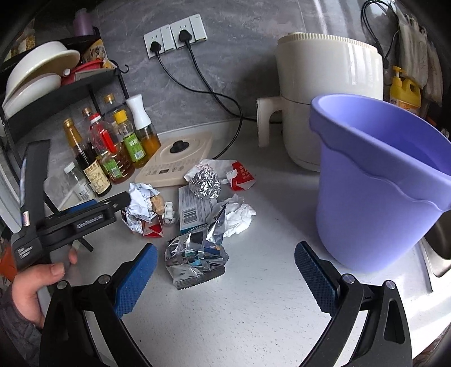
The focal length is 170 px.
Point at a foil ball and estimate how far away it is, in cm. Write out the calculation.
Position in the image: (205, 184)
Edge pixels: (189, 183), (220, 183)
Apparent span = 220 - 189 = 31 px
Real span ~ 4.8 cm
Distance from the camera = focal length * real span / apparent span = 170 * 4.8 / 31 = 26.3 cm
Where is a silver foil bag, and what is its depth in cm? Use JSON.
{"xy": [196, 258], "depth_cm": 17.3}
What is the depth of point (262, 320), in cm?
14.7
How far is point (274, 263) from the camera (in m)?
0.20
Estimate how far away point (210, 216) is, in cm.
24.2
